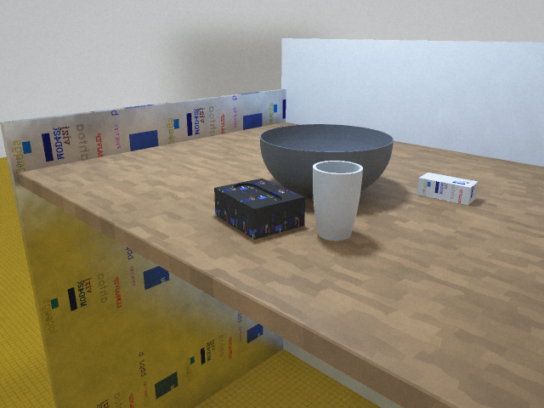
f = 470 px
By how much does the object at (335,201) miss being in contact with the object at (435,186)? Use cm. 21 cm
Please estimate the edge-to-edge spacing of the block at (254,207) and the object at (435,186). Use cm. 26 cm
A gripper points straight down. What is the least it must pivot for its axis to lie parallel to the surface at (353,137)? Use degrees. 7°
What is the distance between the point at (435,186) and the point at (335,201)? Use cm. 28 cm
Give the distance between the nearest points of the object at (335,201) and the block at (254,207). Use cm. 2 cm
